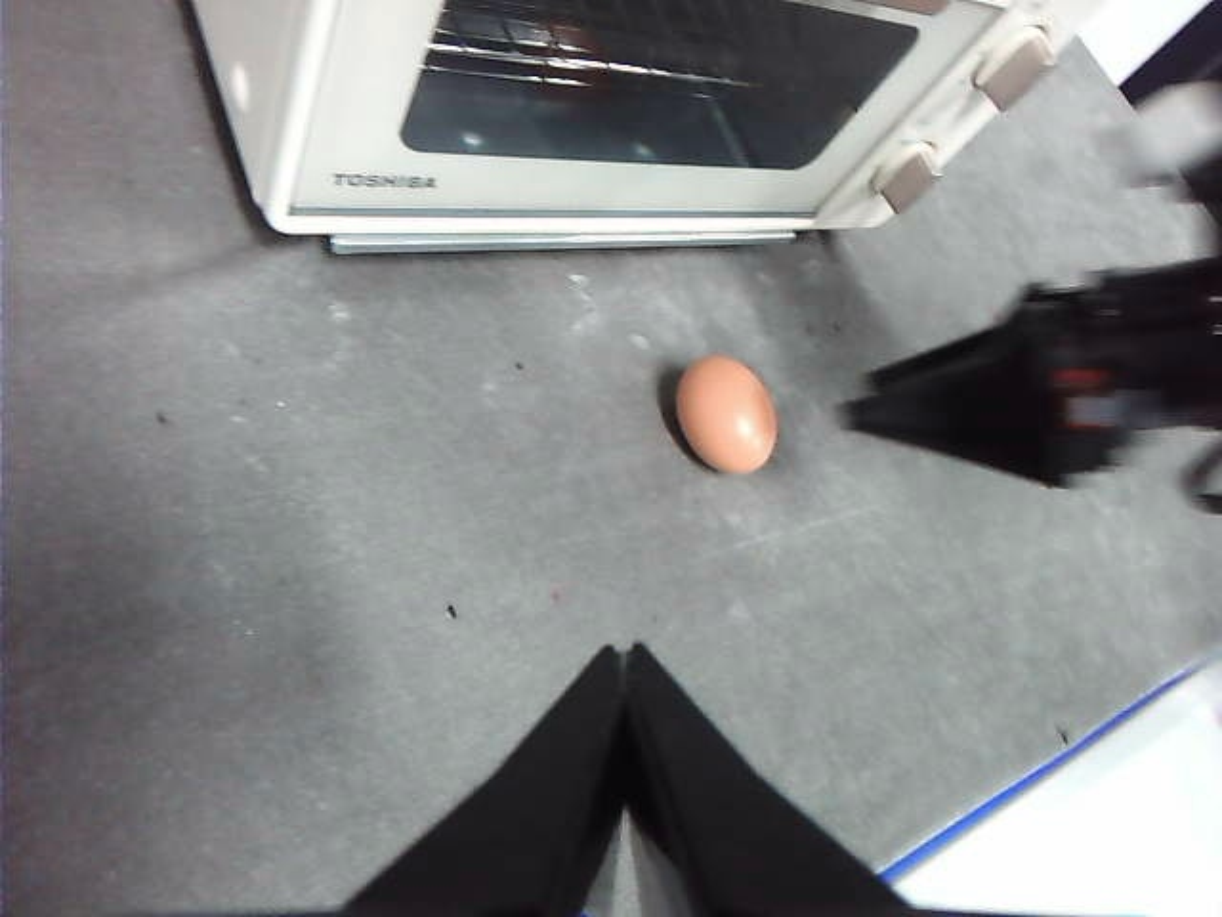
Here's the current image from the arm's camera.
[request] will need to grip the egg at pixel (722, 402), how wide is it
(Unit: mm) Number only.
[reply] 47
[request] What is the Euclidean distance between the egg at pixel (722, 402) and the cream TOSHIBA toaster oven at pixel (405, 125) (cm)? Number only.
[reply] 18.4
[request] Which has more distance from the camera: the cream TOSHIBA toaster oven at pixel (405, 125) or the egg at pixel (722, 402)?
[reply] egg
